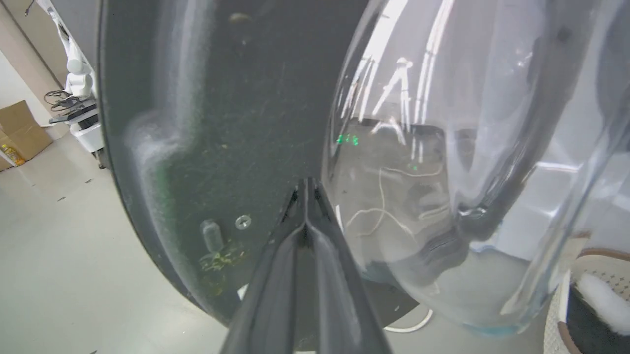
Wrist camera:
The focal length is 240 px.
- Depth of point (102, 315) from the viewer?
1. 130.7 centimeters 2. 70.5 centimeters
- 2
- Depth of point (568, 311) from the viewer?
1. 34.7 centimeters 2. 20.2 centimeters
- 1
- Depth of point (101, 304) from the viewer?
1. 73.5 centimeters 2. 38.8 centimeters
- 1
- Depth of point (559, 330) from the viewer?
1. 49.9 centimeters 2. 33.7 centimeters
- 2
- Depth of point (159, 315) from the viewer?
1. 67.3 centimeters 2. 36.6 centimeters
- 1
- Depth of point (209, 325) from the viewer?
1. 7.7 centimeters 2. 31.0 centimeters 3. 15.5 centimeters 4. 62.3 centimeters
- 4
